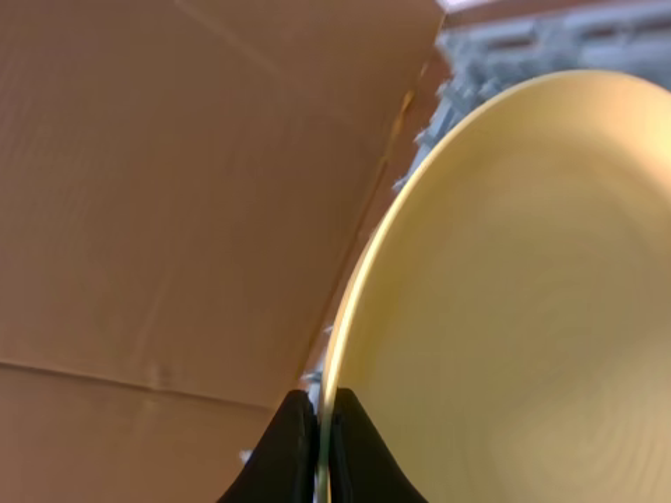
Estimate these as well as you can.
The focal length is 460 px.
Query: Camera-to-point 113,180 range? Answer in a sentence.
Result: The depth is 42.1 cm.
Query: Camera-to-point 200,370 range? Answer in a sentence.
Result: The depth is 51.9 cm.
Query: Camera-to-point 325,67 range? Answer in a sentence.
Result: The depth is 53.7 cm.
